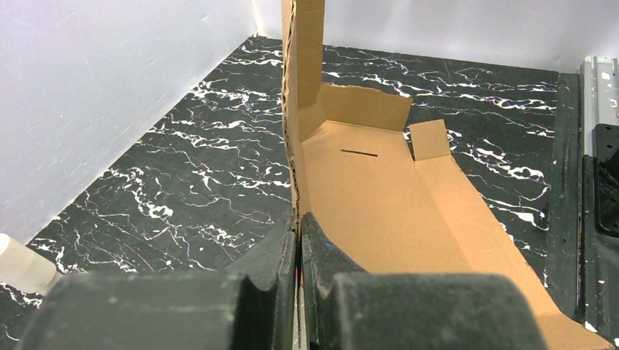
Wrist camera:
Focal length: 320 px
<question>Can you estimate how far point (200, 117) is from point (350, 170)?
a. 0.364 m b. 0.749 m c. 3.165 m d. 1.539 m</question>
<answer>a. 0.364 m</answer>
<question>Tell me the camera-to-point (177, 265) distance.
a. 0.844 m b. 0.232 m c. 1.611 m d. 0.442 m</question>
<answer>d. 0.442 m</answer>
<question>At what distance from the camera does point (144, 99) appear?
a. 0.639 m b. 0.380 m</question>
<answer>a. 0.639 m</answer>
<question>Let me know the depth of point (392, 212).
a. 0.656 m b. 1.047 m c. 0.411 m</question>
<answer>c. 0.411 m</answer>
